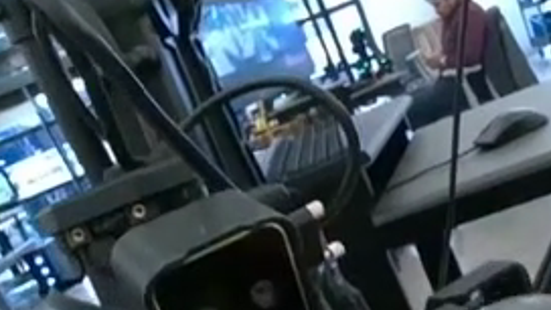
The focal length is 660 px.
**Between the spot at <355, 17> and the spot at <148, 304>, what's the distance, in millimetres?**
4449 millimetres

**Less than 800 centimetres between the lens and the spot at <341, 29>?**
Yes

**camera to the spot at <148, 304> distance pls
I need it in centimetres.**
18.7 centimetres

